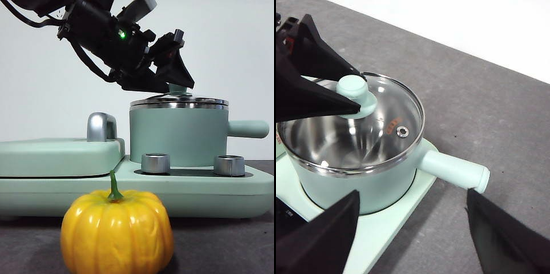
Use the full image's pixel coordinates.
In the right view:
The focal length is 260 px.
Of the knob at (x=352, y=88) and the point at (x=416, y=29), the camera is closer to the knob at (x=352, y=88).
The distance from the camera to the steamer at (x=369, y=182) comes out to 254 millimeters.
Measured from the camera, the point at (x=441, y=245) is 342 millimeters away.
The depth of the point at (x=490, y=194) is 399 millimeters.
